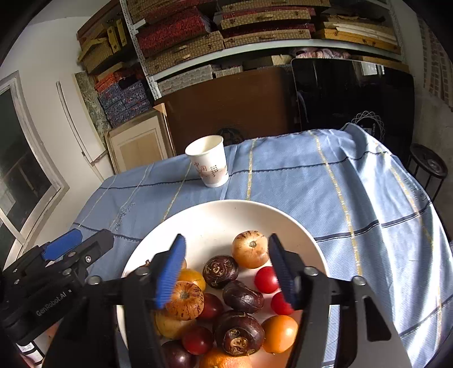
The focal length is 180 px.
the red fruit at (213, 308) range from camera:
14.6 centimeters
3D dist the red fruit at (213, 308) to the red tomato at (266, 281):
6.0 centimeters
deeper object, the paper cup vs the red tomato at (266, 281):
the paper cup
breadth of the paper cup:
6.0 centimeters
the paper cup actual length:
10.3 centimeters
dist the paper cup at (206, 152) to the plate at (209, 226):
12.3 centimeters
the plate camera range:
25.5 centimeters
